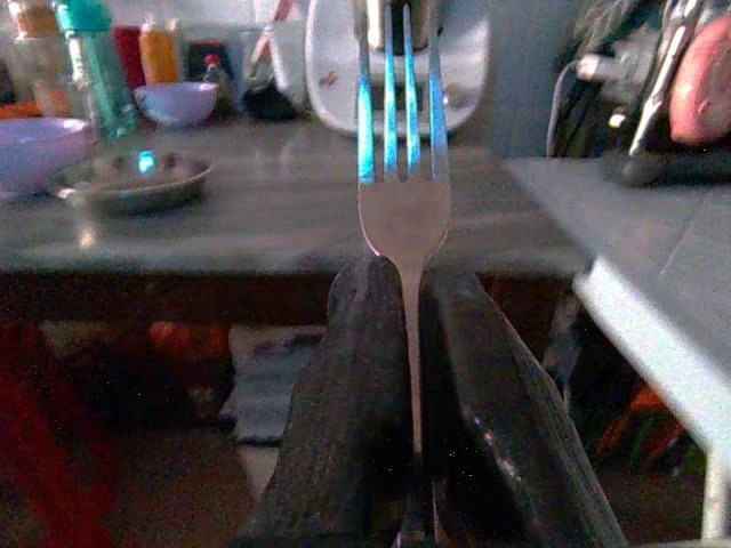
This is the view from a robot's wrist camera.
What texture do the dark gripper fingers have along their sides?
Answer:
Fine ridges or lines
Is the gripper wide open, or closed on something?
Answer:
The gripper is closed on the handle of a fork.
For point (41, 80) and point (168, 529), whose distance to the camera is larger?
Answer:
Point (168, 529).
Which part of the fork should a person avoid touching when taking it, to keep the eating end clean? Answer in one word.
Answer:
Tines
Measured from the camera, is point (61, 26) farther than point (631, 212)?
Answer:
Yes.
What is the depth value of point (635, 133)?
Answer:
64.7 cm.
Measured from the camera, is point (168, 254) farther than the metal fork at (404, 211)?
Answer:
Yes.
